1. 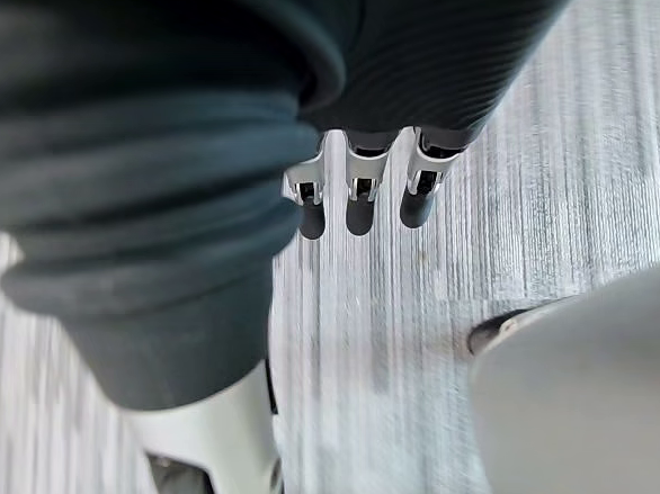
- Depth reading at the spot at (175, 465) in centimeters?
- 6.0 cm
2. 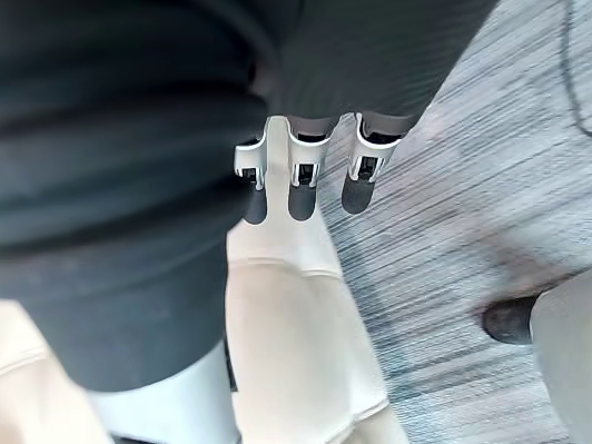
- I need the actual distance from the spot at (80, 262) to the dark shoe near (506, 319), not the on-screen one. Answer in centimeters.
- 55.1 cm
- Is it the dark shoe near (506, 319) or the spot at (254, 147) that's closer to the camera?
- the spot at (254, 147)
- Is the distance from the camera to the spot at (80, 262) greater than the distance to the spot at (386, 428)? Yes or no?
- no
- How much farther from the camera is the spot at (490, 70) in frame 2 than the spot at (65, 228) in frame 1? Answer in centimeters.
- 51.5 cm
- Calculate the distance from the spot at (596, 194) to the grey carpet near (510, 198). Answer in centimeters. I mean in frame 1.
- 11.0 cm
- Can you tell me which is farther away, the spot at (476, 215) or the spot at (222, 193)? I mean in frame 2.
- the spot at (476, 215)
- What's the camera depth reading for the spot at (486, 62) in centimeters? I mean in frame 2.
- 56.5 cm
